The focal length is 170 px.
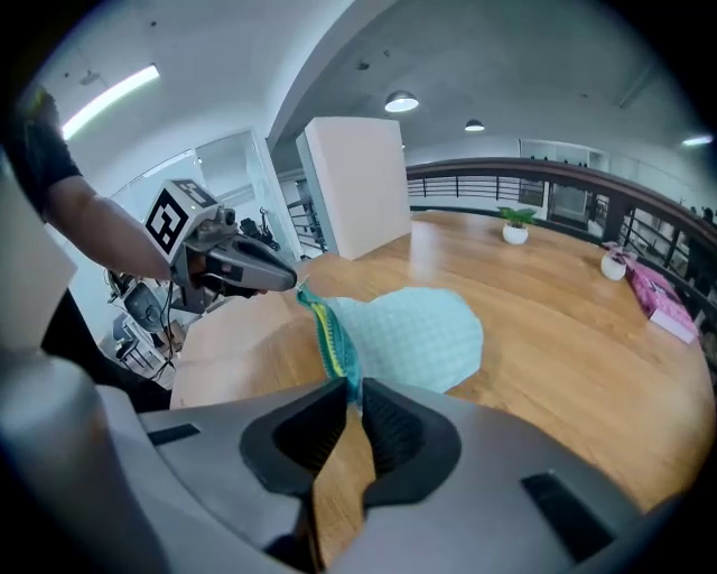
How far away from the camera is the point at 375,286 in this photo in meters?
0.30

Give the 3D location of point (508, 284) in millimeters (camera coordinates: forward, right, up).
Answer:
(222, 244, 18)

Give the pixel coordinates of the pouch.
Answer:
[415,336]

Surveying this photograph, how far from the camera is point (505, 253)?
11.50 inches

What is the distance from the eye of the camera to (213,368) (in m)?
0.21

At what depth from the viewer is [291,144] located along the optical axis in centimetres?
355.5

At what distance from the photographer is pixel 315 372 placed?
18.4cm

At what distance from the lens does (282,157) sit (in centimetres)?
367.7

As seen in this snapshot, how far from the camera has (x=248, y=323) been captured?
29.3 centimetres

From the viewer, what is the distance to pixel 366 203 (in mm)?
371

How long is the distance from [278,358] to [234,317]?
200 mm

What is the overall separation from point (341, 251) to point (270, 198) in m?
2.83

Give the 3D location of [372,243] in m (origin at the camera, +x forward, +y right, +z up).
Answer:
(0.425, 0.036, 0.132)

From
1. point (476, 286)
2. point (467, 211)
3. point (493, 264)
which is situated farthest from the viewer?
point (467, 211)

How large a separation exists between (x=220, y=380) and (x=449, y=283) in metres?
0.39

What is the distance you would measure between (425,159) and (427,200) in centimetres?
148.7

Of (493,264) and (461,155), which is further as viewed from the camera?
(461,155)

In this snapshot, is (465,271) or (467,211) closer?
(465,271)
